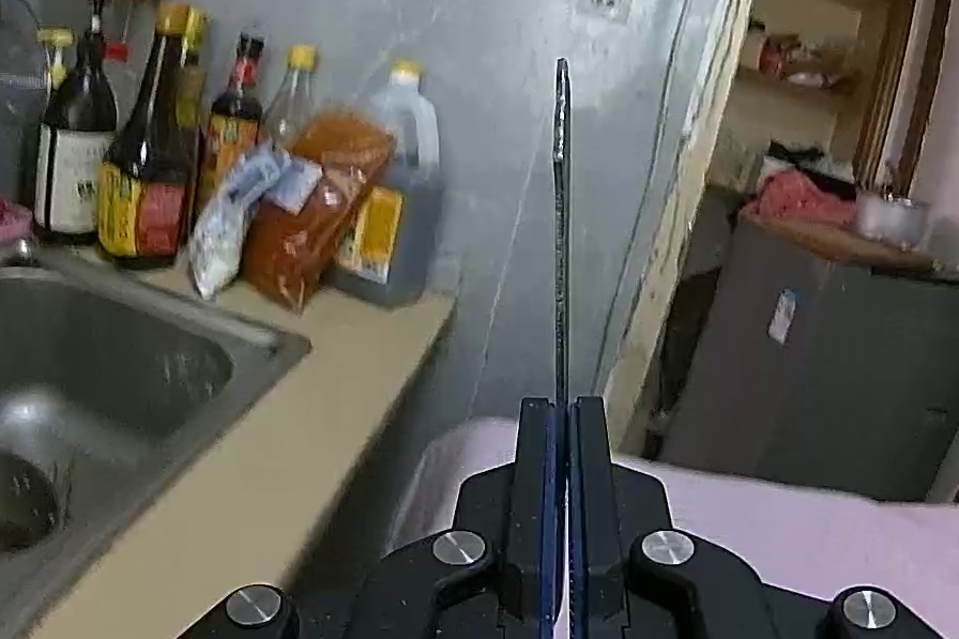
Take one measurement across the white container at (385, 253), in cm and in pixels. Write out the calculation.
Actual size ≈ 22.5 cm
Edge pixels: (372, 301), (420, 90)
Size in pixels = √((420 − 372)² + (301 − 90)²) = 216 px
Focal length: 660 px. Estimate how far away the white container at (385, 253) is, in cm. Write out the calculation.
Depth = focal length × actual size / size in pixels = 660 × 22.5 / 216 = 68.8 cm
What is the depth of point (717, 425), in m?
1.422
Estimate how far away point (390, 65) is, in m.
0.717
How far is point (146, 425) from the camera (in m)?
0.507
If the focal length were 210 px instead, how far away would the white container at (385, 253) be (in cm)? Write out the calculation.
Depth = focal length × actual size / size in pixels = 210 × 22.5 / 216 = 21.9 cm
